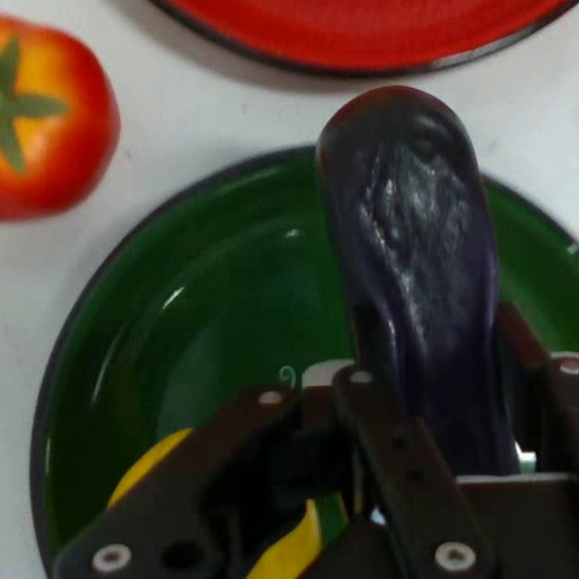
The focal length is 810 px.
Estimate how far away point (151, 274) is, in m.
0.297
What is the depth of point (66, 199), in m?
0.278
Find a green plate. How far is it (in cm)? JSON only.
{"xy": [209, 324], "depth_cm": 30.9}
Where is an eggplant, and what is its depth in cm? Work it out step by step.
Position in the image: (420, 269)
Edges: (347, 303), (497, 269)
Size in pixels = √((497 - 347)² + (303 - 269)²) = 154 px
Physical size ≈ 3.5 cm
Distance from the camera = focal length × physical size / size in pixels = 810 × 3.5 / 154 = 18.4 cm
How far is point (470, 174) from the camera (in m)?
0.187
